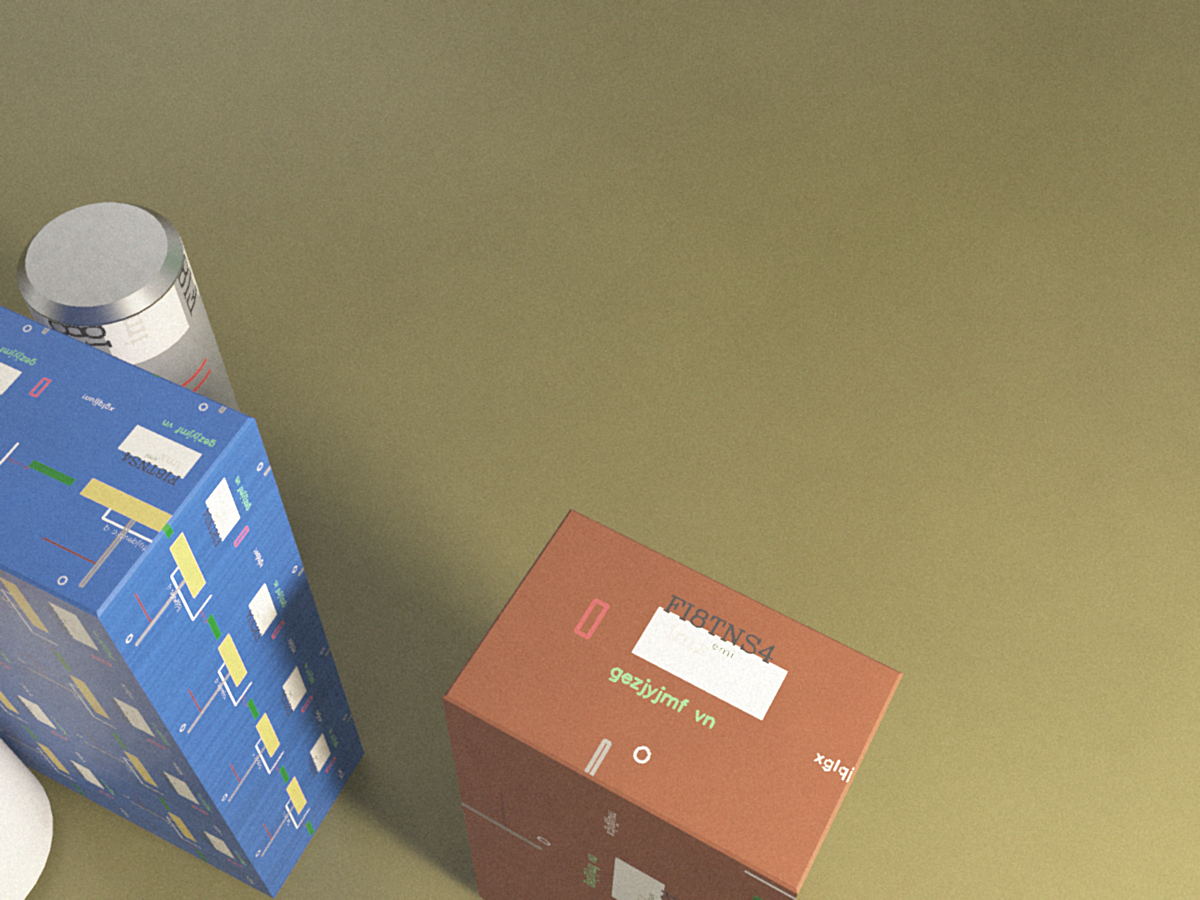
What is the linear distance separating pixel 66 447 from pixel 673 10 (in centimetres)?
49.9

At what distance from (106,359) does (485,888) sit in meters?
0.222

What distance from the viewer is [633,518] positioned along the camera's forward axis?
1.799 feet

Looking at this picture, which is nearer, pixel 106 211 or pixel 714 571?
pixel 106 211

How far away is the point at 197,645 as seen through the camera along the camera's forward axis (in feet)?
1.101

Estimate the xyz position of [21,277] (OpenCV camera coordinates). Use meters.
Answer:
(-0.186, -0.055, 0.440)

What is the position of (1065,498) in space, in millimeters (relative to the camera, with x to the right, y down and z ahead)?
(190, 20, 558)

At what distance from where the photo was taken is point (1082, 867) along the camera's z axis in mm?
474

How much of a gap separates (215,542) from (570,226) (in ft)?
1.132

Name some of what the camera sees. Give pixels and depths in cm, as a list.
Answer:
- box (652, 732): 32.1 cm

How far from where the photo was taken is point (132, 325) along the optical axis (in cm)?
43.8

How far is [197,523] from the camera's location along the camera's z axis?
12.27 inches

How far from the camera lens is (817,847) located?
1.006 feet

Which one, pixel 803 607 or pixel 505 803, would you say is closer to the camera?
pixel 505 803

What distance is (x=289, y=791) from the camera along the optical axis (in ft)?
1.427

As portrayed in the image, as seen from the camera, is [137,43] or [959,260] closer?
[959,260]

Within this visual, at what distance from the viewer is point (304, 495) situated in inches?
21.70

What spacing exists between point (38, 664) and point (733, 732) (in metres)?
0.177
